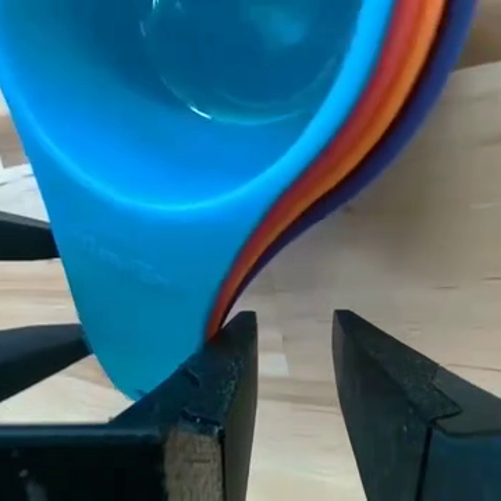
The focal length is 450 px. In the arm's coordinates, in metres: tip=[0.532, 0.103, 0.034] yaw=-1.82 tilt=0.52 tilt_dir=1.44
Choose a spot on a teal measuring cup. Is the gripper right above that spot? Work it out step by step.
Teal measuring cup: at (181, 98)
Where the gripper would land: (344, 276)
Gap right in the image ~ -0.044 m
Gap up in the image ~ 0.050 m
Image right, in the arm's axes = (cos(yaw), sin(yaw)) = (cos(-1.82), sin(-1.82)) = (-0.247, -0.969)
Image up, in the arm's axes = (-sin(yaw), cos(yaw)) = (0.969, -0.247)
Move = gap right * image right + gap up * image up = -0.044 * (-0.247, -0.969) + 0.050 * (0.969, -0.247) = (0.059, 0.030) m
Goal = tip + move = (0.532, 0.103) + (0.059, 0.030) = (0.591, 0.133) m
Distance to move = sqrt(0.059**2 + 0.030**2) = 0.066 m
Lined up (within 0.02 m)? 0.066 >= 0.02, so no
